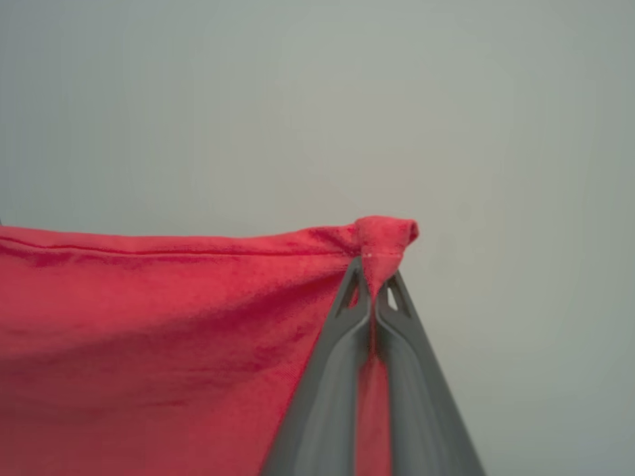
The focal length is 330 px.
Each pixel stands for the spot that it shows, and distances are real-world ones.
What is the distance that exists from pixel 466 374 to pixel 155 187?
19.94 inches

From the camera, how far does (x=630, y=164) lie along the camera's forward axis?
263mm

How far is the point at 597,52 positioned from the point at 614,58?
1.5 centimetres

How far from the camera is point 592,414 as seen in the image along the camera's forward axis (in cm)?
37.2

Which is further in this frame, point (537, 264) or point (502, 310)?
point (502, 310)

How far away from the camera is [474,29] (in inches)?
11.00

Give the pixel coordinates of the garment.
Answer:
[131,331]

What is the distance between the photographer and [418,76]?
325 mm

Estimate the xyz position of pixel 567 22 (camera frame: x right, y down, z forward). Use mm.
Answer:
(207, -181, 245)

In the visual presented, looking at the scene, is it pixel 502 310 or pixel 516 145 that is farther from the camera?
pixel 502 310

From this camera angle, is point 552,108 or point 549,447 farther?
point 549,447

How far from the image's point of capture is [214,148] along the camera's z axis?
1.504ft

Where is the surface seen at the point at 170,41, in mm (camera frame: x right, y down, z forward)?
(-180, -242, 424)

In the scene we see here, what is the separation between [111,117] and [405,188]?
1.374ft

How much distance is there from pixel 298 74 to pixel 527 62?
9.52 inches

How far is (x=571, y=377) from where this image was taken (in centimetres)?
36.4

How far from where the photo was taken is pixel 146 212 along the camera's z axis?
527mm

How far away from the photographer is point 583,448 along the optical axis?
0.398 m
